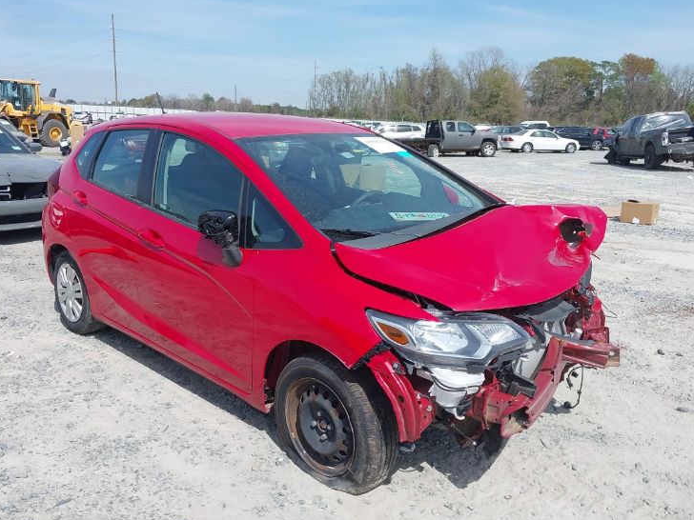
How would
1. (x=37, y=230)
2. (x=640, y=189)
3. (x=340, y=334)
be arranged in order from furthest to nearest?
(x=640, y=189) → (x=37, y=230) → (x=340, y=334)

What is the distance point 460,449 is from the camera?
139 inches

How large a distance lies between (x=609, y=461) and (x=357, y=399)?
1.56 metres

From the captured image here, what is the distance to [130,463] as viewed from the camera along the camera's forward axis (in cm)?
333

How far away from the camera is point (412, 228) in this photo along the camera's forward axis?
3.43 m

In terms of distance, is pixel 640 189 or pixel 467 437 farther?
pixel 640 189

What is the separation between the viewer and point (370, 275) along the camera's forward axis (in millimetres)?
2838

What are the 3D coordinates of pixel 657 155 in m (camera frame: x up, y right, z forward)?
(3.87, 11.50, 23.40)

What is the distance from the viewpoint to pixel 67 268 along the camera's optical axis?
4.93m

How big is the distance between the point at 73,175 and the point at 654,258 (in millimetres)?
6938

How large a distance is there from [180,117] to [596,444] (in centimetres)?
330

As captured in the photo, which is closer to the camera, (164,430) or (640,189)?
(164,430)

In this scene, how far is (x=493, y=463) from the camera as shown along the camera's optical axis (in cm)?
340

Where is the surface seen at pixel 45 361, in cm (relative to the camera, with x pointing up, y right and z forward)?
(-74, -221, 455)

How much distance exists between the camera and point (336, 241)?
3083 millimetres

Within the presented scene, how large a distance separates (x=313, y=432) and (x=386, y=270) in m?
0.98

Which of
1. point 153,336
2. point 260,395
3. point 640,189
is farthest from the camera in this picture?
point 640,189

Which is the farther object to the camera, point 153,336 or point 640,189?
point 640,189

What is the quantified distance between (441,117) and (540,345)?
74.9 meters

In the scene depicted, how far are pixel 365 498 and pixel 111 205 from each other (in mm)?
2596

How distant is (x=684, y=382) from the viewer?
4391 millimetres

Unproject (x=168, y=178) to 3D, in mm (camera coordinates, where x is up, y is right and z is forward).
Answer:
(515, -1130, 3932)

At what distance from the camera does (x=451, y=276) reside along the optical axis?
284cm
